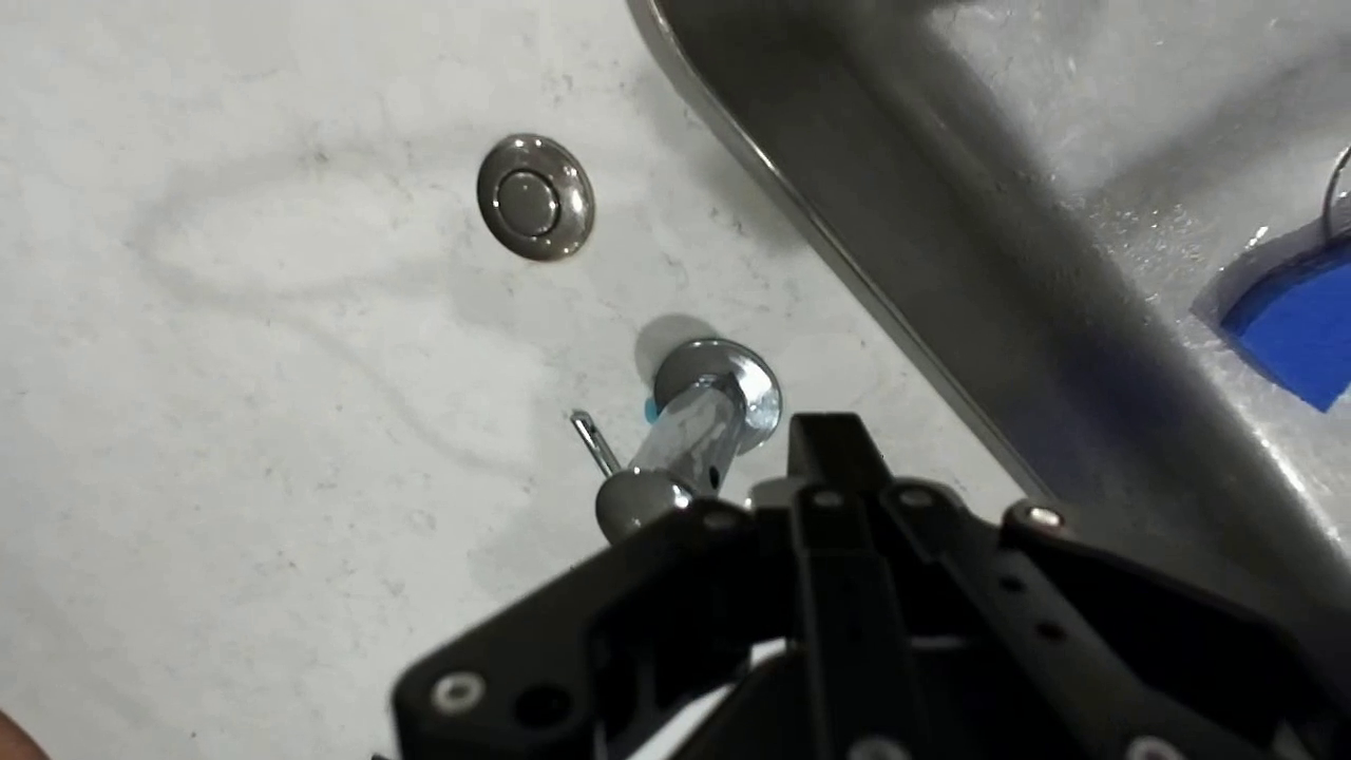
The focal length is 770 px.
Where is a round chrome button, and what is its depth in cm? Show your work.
Location: (535, 198)
Endpoints: (536, 135), (536, 260)
Apparent span = 260 - 135 = 125 px
Physical span: about 4.6 cm
Distance from the camera = focal length * physical span / apparent span = 770 * 4.6 / 125 = 28.3 cm
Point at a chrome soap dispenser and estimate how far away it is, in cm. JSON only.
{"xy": [692, 438], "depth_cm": 25.0}
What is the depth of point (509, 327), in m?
0.315
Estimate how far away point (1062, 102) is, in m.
0.437
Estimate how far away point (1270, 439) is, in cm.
48.5
